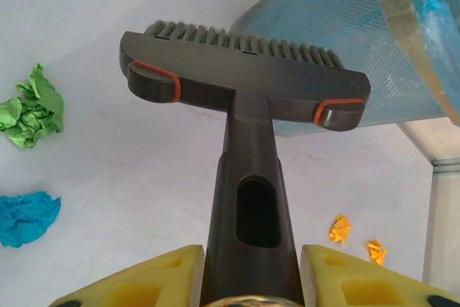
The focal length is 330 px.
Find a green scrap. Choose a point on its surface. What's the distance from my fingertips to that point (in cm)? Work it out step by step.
Where the fingertips would meet: pixel (253, 262), depth: about 9.4 cm
Green scrap: pixel (29, 117), depth: about 29.5 cm
Forward = object depth - fingertip depth = 29.5 - 9.4 = 20.1 cm
Right of the fingertips: about -19.8 cm
Down from the fingertips: about -5.4 cm
Straight-line distance = sqrt(forward^2 + right^2 + down^2) = sqrt(20.1^2 + (-19.8)^2 + (-5.4)^2) = 28.7 cm
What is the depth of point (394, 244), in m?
0.69
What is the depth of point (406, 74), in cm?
29.3
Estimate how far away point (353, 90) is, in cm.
18.7
